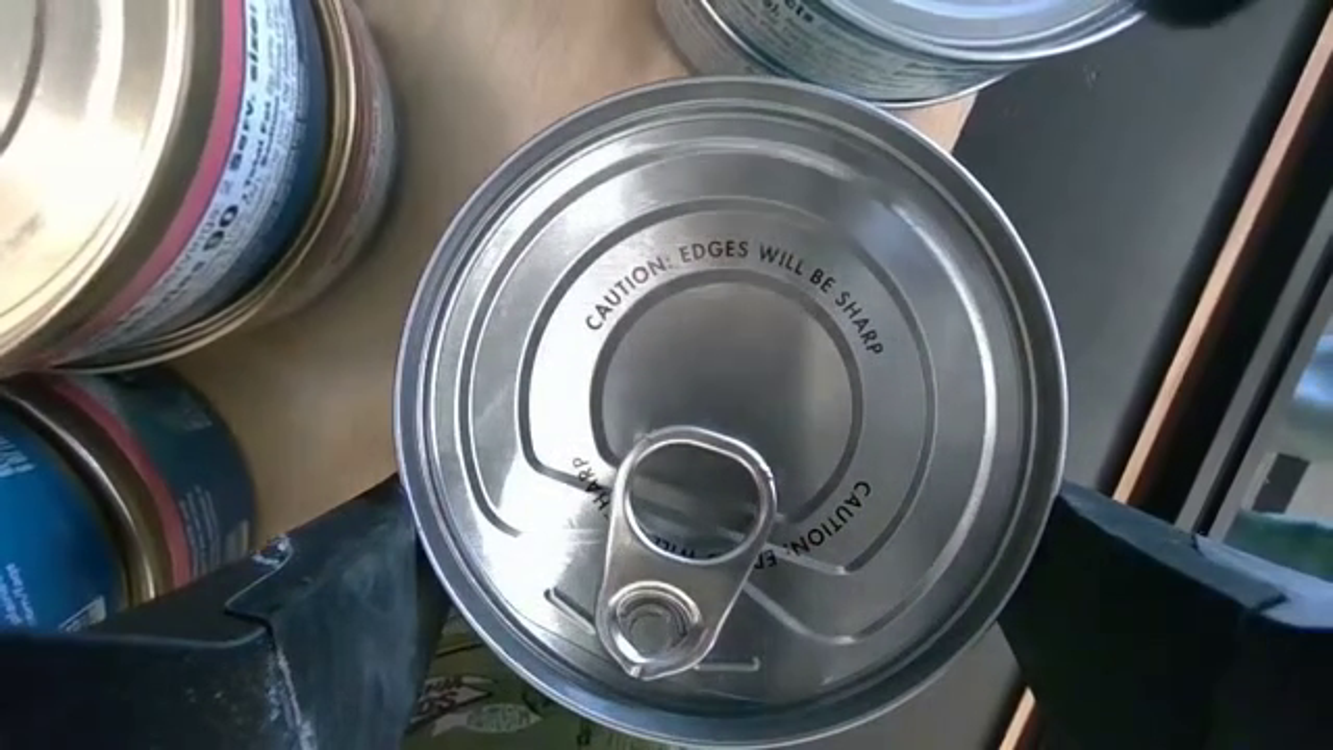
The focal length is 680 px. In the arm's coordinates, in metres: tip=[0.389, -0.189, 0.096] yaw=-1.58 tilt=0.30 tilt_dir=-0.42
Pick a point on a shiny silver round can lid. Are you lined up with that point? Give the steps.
Shiny silver round can lid: pixel (727, 407)
Going straight down, the gripper lands at: (728, 490)
Offset right in the picture ≈ -0.004 m
Offset up in the picture ≈ 0.016 m
Picture right, in the arm's axes = (cos(yaw), sin(yaw)) = (cos(-1.58), sin(-1.58)) = (-0.009, -1.000)
Picture up, in the arm's axes = (-sin(yaw), cos(yaw)) = (1.000, -0.009)
Move = offset right × picture right + offset up × picture up = -0.004 × (-0.009, -1.000) + 0.016 × (1.000, -0.009) = (0.016, 0.004) m
New position = tip + move = (0.389, -0.189) + (0.016, 0.004) = (0.405, -0.185) m
Distance to move = √(0.016² + 0.004²) = 0.016 m
Lined up (within 0.02 m)? 0.016 < 0.02, so yes
